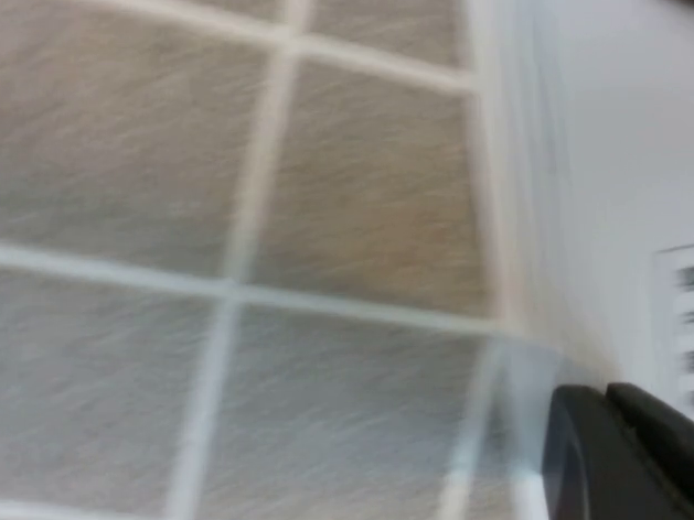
[request] Tell me how far into the scene pixel (71, 506) sits, measured from the camera. (in cm)
[reply] 10.8
[request] Would you say pixel (626, 250) or pixel (14, 18) is farther from the camera?
[reply] pixel (626, 250)
[request] If you stretched a string from pixel (661, 451) straight to pixel (71, 506), how long would it be? (in cm)
[reply] 8.9
[request] how far between pixel (447, 445) and pixel (159, 94)
(in cm)
[reply] 7.7
[request] Could you estimate how far pixel (159, 94) is from the camera? (in cm)
[reply] 10.4
[request] Checking: how far is pixel (626, 250) from pixel (591, 201)? (in cm)
[reply] 1.1
[request] Tell me how far into the scene pixel (661, 451) sits, measured from the camera. (in cm)
[reply] 8.9
